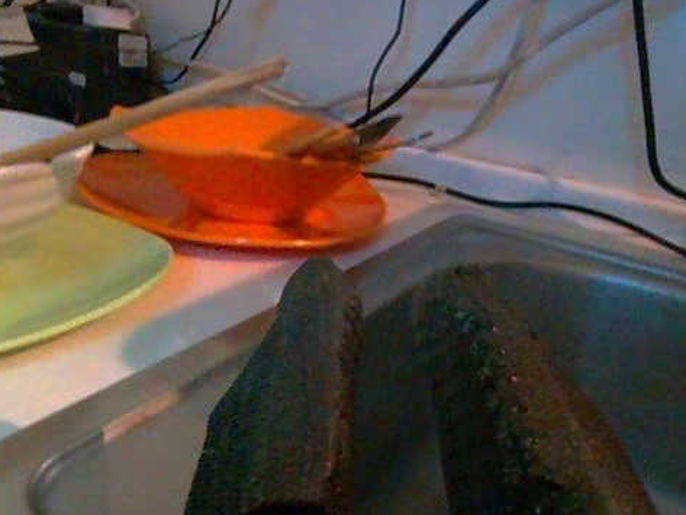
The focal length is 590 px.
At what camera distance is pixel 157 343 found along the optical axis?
252 mm

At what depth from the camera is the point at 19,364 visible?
22.5cm

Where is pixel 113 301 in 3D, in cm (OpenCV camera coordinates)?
(-9.7, 1.8, 24.7)

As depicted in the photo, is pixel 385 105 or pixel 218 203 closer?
pixel 218 203

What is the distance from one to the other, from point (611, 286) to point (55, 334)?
0.345 metres

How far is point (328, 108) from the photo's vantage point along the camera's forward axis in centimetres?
57.8

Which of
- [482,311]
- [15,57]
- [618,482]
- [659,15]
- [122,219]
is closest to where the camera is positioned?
[618,482]

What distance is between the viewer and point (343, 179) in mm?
385

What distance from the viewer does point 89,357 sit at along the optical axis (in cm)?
23.5

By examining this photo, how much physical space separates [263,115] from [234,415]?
17.70 inches

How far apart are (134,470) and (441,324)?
0.134m

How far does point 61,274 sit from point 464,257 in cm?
25.4

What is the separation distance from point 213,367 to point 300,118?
0.984 ft

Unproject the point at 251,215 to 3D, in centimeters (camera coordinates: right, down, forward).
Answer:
(-6.1, -2.8, 39.1)

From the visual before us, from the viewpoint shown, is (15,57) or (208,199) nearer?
(208,199)

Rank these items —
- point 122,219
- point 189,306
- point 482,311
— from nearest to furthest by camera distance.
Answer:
point 482,311 → point 189,306 → point 122,219

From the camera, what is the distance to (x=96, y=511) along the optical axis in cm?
16.2

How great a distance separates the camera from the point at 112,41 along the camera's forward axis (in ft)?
2.070

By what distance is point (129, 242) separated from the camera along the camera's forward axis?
1.037 ft

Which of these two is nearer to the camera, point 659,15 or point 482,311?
point 482,311

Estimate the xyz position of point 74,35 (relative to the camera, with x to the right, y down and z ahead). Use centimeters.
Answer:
(-28.8, -23.8, 61.9)

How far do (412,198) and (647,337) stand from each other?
219 mm

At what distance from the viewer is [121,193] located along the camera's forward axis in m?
0.405
